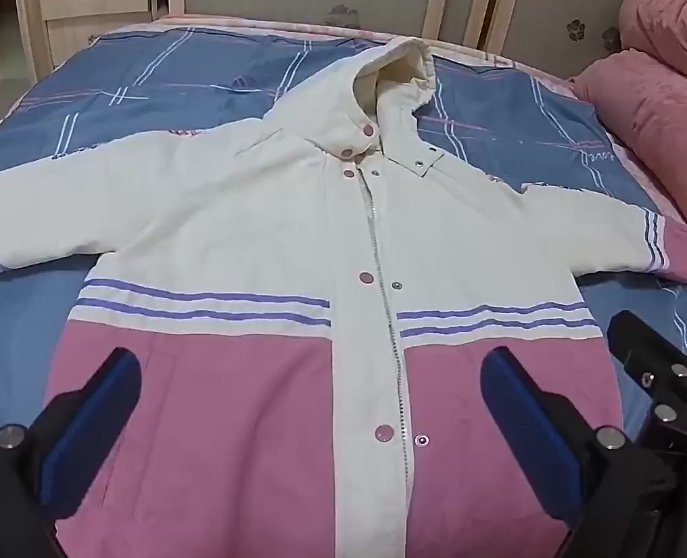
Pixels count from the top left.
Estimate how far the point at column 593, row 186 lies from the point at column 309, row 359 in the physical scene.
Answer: 63.6 centimeters.
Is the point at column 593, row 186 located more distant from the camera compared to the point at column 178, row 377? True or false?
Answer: True.
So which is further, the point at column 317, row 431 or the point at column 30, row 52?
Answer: The point at column 30, row 52.
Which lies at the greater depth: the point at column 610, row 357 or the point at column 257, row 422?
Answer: The point at column 610, row 357.
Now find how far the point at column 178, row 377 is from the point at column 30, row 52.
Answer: 140.5 centimeters.
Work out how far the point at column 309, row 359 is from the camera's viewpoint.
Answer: 33.9 centimeters.
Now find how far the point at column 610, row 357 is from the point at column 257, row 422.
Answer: 36.1 centimeters.
